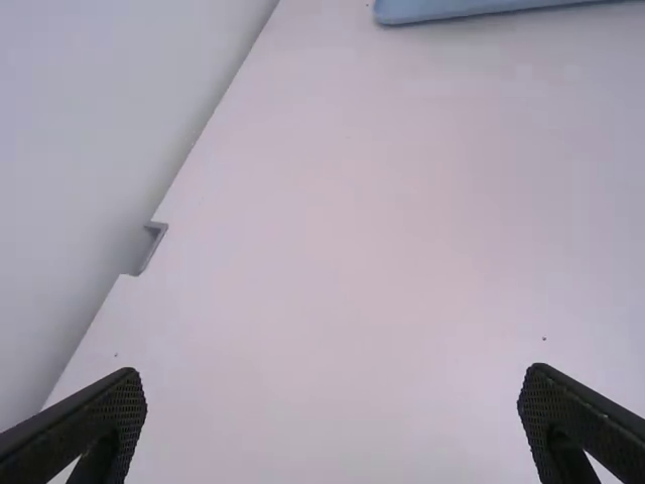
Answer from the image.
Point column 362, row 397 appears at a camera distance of 28 cm.
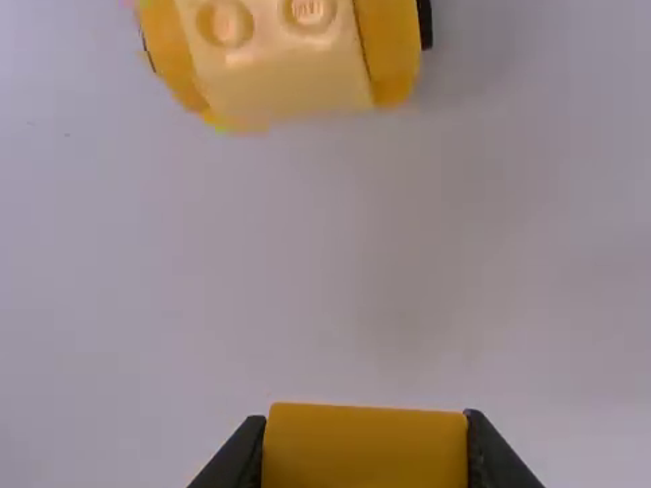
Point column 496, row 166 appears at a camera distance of 14 cm.
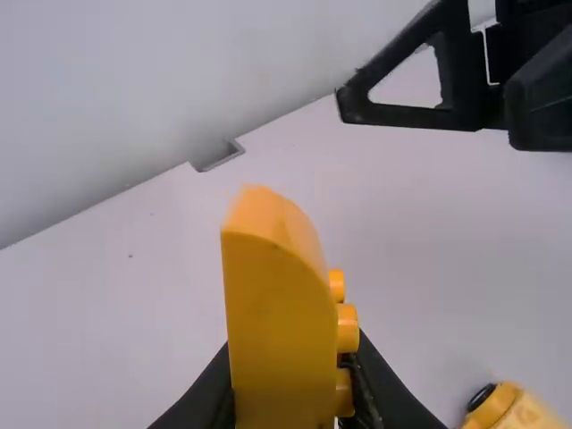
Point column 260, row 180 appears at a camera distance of 40 cm.
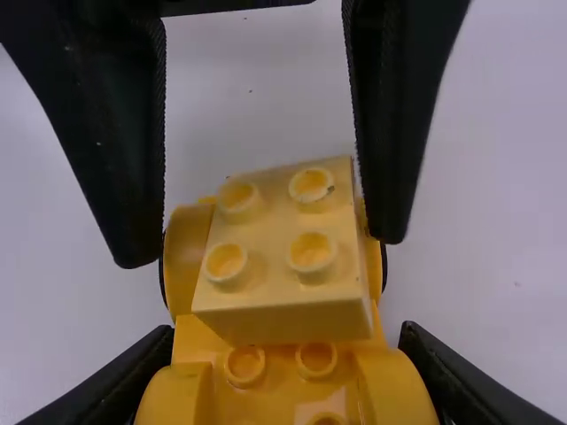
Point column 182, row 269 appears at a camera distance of 9 cm.
